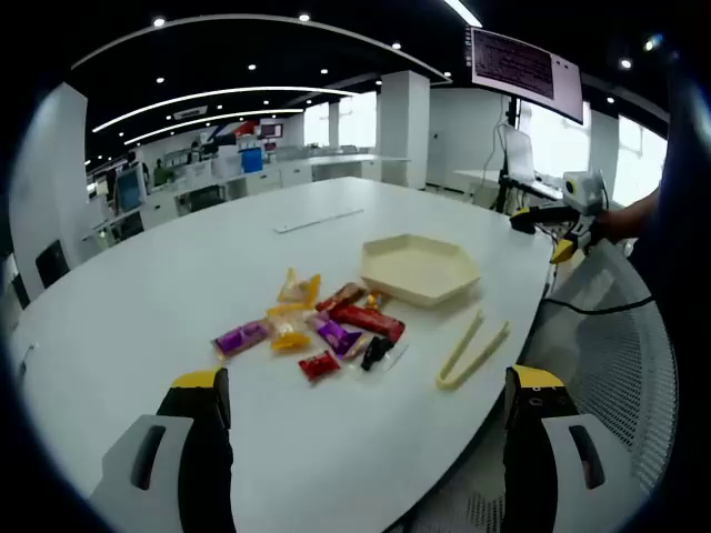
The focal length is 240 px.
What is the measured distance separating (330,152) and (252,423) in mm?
4947

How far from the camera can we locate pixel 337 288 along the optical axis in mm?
376

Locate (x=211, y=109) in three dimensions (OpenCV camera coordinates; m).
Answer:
(-4.079, -4.245, 4.115)

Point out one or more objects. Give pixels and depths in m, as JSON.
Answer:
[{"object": "white table", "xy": [167, 289], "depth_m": 0.352}, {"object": "cream hexagonal tray", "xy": [420, 269], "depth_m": 0.421}]

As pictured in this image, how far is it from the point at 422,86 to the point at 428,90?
7.76 inches

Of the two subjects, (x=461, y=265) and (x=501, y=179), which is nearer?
(x=461, y=265)

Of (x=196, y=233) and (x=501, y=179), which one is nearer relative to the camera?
(x=196, y=233)

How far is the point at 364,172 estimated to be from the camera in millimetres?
3098

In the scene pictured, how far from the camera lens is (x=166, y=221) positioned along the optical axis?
1583 millimetres

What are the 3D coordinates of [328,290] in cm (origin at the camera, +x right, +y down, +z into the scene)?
(-5.9, 3.3, 36.9)

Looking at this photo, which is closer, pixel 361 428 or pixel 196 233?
pixel 361 428

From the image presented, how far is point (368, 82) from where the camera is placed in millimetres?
4305

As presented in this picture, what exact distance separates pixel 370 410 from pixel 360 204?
0.72 meters

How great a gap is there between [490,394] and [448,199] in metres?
0.90

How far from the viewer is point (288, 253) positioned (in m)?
0.48

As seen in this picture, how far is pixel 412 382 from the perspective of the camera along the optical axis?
0.23 meters

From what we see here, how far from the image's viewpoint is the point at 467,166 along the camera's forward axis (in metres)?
4.22

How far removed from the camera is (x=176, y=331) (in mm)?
262
